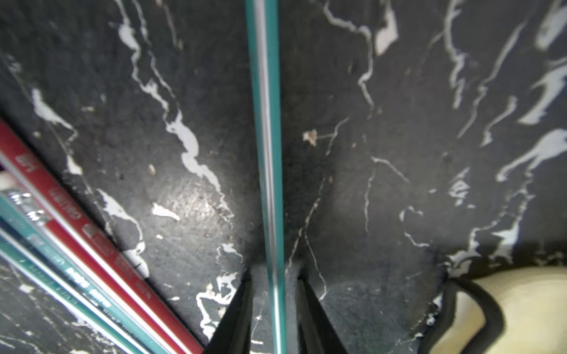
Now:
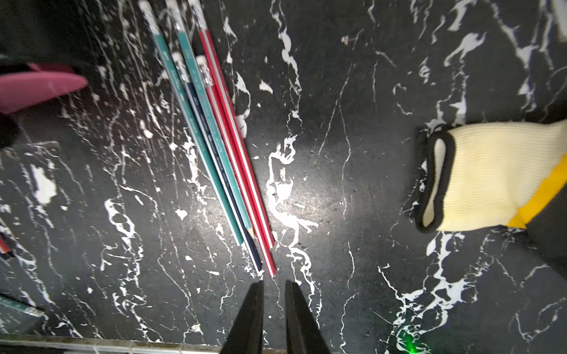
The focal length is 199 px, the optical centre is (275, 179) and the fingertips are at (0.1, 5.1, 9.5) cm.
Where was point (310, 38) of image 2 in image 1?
[237, 133]
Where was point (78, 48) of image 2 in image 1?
out of view
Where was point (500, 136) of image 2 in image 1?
out of view
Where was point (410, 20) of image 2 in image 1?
[446, 102]
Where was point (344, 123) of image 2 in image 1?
[315, 258]
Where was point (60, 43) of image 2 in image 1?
out of view
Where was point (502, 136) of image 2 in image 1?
out of view
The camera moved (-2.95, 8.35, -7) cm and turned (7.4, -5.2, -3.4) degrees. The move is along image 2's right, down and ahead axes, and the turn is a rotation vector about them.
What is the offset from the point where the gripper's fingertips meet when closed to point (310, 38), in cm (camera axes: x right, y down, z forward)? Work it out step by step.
Match in image 1: (237, 133)
Lens distortion: small
With the camera's turn undone = (237, 133) rotated by (-7.4, 5.2, 3.4) degrees = (258, 158)
Shift in y = 158 − 38 = 120 px
Pixels from centre = 158 − 179 = -21 px
Depth = (focal length × move down − pixels from centre × move ahead) ÷ shift = (199 × 8.35 − (-21) × (-7)) ÷ 120 = (1661.65 − 147) ÷ 120 = 1514.65 ÷ 120 = 12.6 cm
Right of the camera ≈ 2.3 cm
Down from the camera ≈ -8.4 cm
From the fingertips = (right, down, depth) − fingertips = (2.3, -8.4, 12.6) − (0.1, 5.1, 9.5) = (2.2, -13.5, 3.1) cm
If I closed now, would that point be between the fingertips? no
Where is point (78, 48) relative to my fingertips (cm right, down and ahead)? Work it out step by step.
Match in image 1: out of view, so can't triangulate
Depth ≈ 13.5 cm
Right of the camera ≈ -13.4 cm
Down from the camera ≈ -8.4 cm
From the fingertips = (right, down, depth) − fingertips = (-13.4, -8.4, 13.5) − (0.1, 5.1, 9.5) = (-13.5, -13.5, 4.0) cm
If I closed now, would that point be between the fingertips? no
